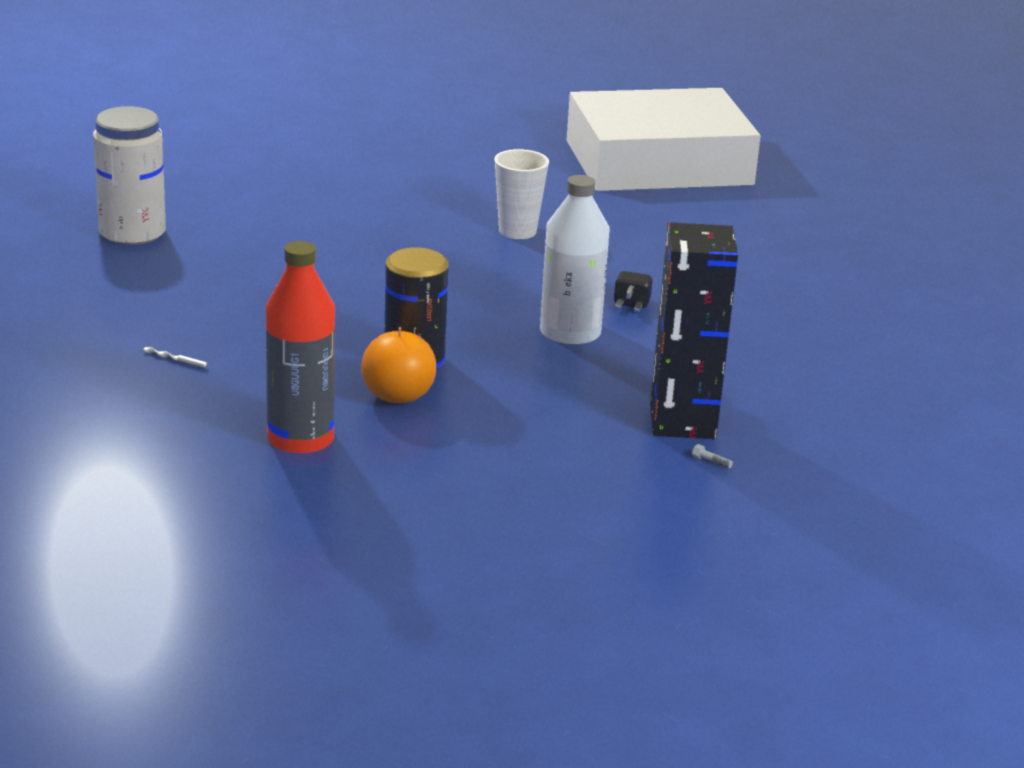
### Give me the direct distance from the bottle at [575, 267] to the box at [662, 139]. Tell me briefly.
Just about 46 cm.

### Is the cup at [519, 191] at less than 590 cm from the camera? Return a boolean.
True

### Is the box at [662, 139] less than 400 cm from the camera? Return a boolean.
True

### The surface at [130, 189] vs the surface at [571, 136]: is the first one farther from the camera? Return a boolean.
False

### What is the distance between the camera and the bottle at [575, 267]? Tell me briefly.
About 213 cm.

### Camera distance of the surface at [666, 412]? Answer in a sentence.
It's 200 cm away.

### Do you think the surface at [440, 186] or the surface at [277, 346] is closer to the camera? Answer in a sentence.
The closer one is the surface at [277, 346].

